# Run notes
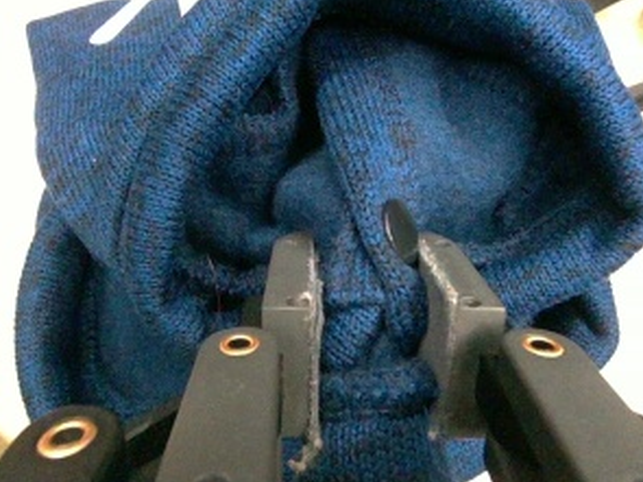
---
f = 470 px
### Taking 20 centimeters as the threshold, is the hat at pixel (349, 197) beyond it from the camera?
No

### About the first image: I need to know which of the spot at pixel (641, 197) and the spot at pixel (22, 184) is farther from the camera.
The spot at pixel (22, 184)

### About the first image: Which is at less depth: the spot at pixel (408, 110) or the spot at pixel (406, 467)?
The spot at pixel (406, 467)

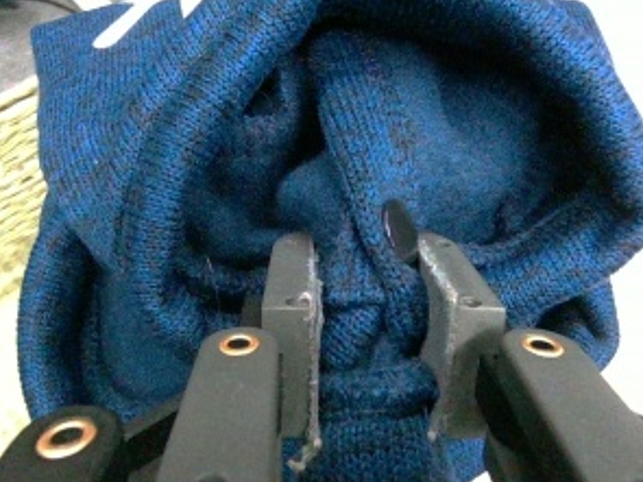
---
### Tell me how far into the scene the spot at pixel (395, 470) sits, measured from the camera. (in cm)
8.3 centimeters

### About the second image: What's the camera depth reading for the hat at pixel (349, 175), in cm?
9.2 centimeters

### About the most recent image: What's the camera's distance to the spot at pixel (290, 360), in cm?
7.4 centimeters

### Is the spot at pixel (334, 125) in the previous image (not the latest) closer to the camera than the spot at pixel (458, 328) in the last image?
No

